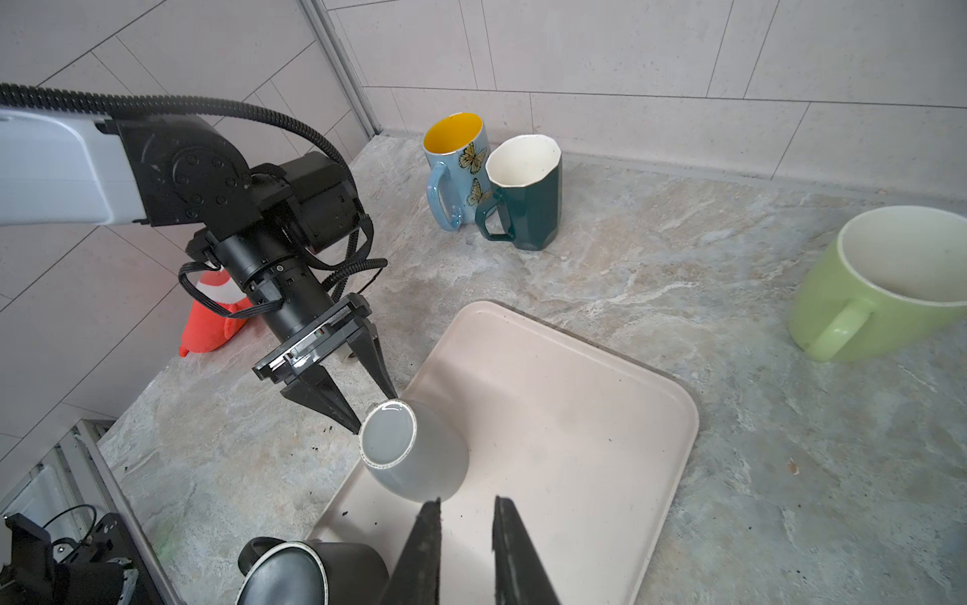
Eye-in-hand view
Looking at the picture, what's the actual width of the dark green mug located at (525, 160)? ~0.084 metres
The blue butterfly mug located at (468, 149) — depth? ~0.425 metres
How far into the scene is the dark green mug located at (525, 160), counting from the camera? ~0.411 metres
